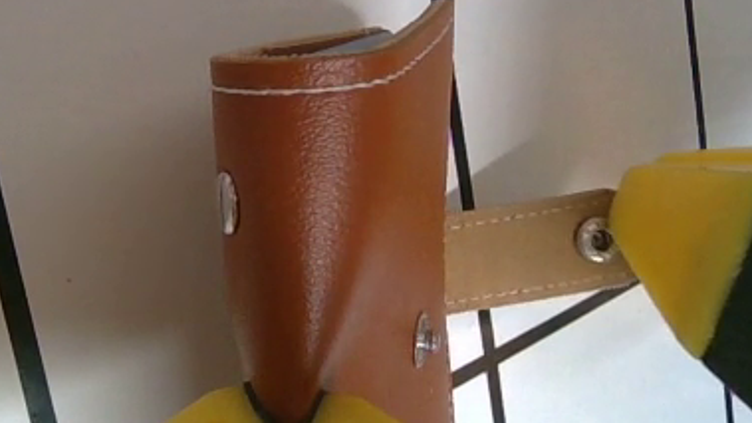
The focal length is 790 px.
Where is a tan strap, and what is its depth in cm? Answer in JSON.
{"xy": [518, 249], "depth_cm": 16.3}
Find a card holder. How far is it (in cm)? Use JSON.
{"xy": [340, 195], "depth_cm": 8.3}
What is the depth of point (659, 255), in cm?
14.7
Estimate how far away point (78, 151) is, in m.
0.126
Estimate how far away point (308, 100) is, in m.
0.079
